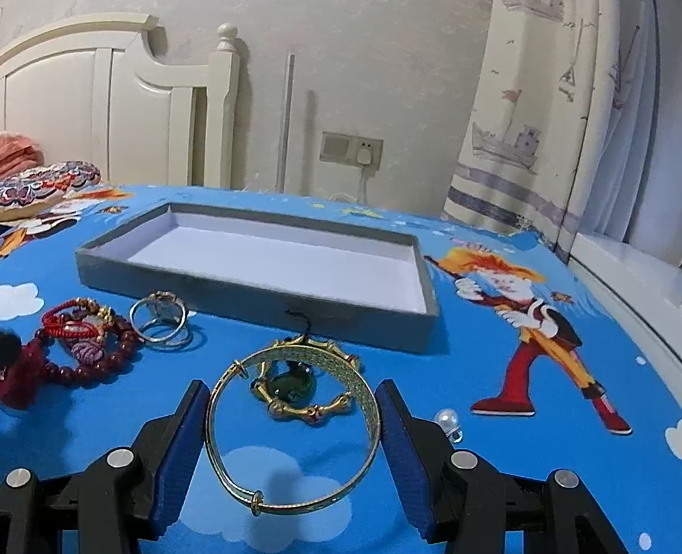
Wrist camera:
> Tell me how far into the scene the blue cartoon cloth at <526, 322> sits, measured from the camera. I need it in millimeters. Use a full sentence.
From the viewpoint of this photo, the blue cartoon cloth at <526, 322> is 319 mm away.
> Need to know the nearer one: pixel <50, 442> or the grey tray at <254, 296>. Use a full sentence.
Looking at pixel <50, 442> and the grey tray at <254, 296>, the camera sits closer to pixel <50, 442>.
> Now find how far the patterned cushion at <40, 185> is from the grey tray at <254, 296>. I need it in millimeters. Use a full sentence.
The straight-line distance between the grey tray at <254, 296> and the patterned cushion at <40, 185> is 807 mm.
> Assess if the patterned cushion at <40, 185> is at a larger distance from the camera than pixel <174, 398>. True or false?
true
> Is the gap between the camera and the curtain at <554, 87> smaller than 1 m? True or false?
true
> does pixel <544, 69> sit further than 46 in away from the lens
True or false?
false
